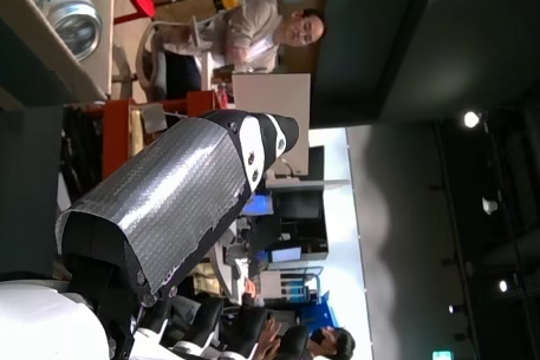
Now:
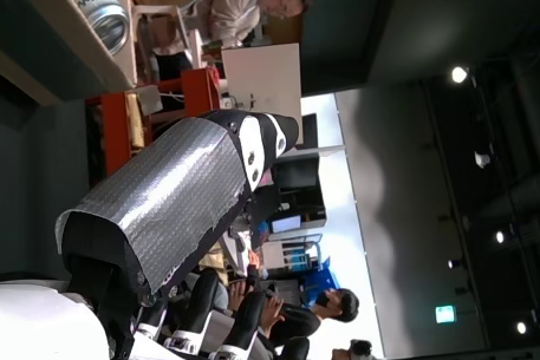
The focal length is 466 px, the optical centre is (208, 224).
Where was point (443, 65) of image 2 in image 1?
[456, 109]
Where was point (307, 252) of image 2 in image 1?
[307, 284]
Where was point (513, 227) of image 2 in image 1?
[517, 276]
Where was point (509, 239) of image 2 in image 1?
[513, 288]
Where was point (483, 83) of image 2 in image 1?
[495, 129]
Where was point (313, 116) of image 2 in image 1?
[321, 148]
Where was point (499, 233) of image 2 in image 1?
[502, 281]
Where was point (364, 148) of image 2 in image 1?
[371, 184]
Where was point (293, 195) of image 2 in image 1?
[295, 226]
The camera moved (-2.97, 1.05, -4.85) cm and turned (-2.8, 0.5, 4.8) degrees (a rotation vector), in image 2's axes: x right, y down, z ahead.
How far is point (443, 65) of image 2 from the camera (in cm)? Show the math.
Same point in image 1: (456, 109)
Lens distortion: small
Corrected for the turn = (456, 109) rotated by (2.8, -0.5, -4.8) degrees = (443, 65)
Shift in x = 443 - 443 = 0 px, too small to triangulate
Depth by eye: about 550.9 cm
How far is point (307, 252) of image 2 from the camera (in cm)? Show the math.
Same point in image 1: (307, 284)
Lens distortion: small
Corrected for the turn = (307, 284) rotated by (2.8, -0.5, -4.8) degrees = (306, 253)
Shift in x = 306 - 307 = -1 px, too small to triangulate
Depth by eye: about 548.9 cm
